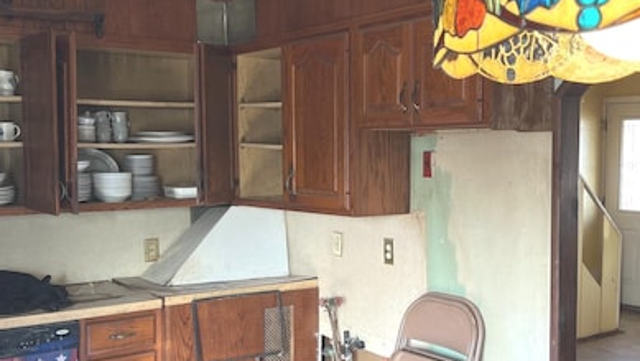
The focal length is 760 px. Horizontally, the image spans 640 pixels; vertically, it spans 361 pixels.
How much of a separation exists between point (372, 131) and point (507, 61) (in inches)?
80.1

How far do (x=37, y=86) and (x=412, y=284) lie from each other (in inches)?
74.2

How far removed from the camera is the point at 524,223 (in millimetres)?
2885

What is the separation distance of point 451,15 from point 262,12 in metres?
2.96

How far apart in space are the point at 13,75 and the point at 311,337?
6.30 feet

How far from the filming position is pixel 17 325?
3269 millimetres

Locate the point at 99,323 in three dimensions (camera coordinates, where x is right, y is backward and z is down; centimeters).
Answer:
(-97, -343, 64)

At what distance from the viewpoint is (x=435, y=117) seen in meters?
2.87

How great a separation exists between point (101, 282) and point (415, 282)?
1.69 metres

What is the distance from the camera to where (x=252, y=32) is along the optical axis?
4.00m

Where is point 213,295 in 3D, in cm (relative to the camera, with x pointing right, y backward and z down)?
(-51, -369, 55)

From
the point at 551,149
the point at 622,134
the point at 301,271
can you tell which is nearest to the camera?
the point at 551,149

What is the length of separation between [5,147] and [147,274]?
37.9 inches

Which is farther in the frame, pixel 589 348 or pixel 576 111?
pixel 589 348

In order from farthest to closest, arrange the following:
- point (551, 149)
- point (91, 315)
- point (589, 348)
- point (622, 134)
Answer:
1. point (622, 134)
2. point (589, 348)
3. point (91, 315)
4. point (551, 149)

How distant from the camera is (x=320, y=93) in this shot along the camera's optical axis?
346 centimetres

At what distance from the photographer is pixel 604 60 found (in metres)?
1.28

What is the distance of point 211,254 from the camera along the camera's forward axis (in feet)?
12.8

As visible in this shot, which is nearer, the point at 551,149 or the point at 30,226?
the point at 551,149

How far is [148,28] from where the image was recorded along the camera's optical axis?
12.9ft

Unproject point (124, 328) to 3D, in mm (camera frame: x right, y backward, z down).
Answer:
(-884, -3498, 672)

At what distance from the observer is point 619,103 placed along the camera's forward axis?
7296mm

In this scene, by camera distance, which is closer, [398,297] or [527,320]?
[527,320]
